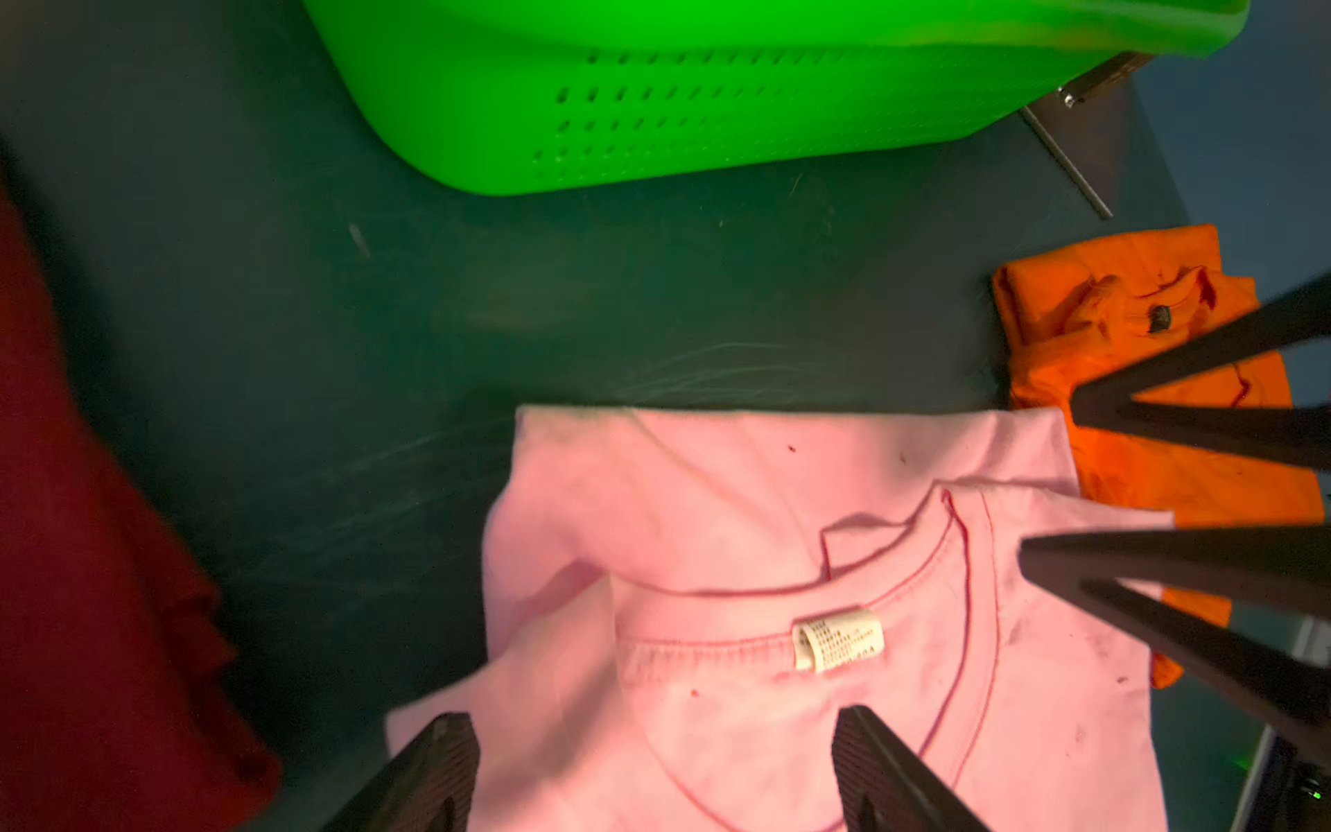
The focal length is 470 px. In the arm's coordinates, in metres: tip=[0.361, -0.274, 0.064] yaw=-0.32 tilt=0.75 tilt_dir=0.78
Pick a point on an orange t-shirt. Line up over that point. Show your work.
Orange t-shirt: pixel (1102, 301)
Spot straight below the gripper: (605, 644)
Error right in the picture ≈ 0.278 m
Error up in the picture ≈ 0.142 m
Picture right, in the arm's axes = (cos(yaw), sin(yaw)) = (cos(-0.32), sin(-0.32)) = (0.949, -0.315)
Picture up, in the arm's axes = (-sin(yaw), cos(yaw)) = (0.315, 0.949)
Move = error right × picture right + error up × picture up = 0.278 × (0.949, -0.315) + 0.142 × (0.315, 0.949) = (0.309, 0.047) m
Goal = tip + move = (0.361, -0.274) + (0.309, 0.047) = (0.670, -0.227) m
Distance to move = √(0.309² + 0.047²) = 0.313 m
Lined up to begin with (within 0.02 m)? 0.313 ≥ 0.02, so no
